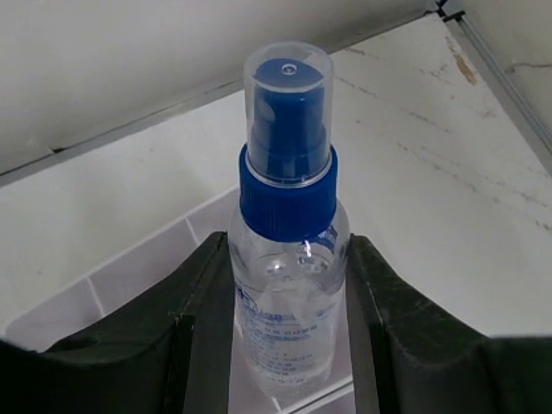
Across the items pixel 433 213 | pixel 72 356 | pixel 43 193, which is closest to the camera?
pixel 72 356

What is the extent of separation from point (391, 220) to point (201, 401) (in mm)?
288

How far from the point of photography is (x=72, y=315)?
251 millimetres

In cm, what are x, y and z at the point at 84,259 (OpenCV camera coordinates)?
(-12.0, 3.3, 33.8)

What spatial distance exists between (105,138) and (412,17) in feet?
0.981

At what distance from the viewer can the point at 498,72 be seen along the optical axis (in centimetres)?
43.1

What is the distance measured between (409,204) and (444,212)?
0.089 ft

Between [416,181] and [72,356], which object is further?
[416,181]

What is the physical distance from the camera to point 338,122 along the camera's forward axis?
0.389m

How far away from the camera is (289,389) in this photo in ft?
0.587

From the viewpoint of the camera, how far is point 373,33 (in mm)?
446

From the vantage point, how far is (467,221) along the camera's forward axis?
376mm

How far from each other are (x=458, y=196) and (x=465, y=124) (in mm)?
62

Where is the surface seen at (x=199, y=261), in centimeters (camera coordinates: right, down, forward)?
(-1.7, 1.2, 12.1)

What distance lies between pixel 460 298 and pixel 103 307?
9.34 inches

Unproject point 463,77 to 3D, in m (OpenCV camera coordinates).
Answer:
(0.156, -0.108, 0.415)

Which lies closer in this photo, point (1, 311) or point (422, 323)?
point (422, 323)

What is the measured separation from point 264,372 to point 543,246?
0.290 m

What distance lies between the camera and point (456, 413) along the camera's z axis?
0.161 ft

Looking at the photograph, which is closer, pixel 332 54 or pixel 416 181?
pixel 416 181

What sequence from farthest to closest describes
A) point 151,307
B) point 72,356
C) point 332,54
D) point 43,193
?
1. point 332,54
2. point 43,193
3. point 151,307
4. point 72,356

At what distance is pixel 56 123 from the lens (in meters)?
0.366

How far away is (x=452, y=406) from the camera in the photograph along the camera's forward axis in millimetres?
48
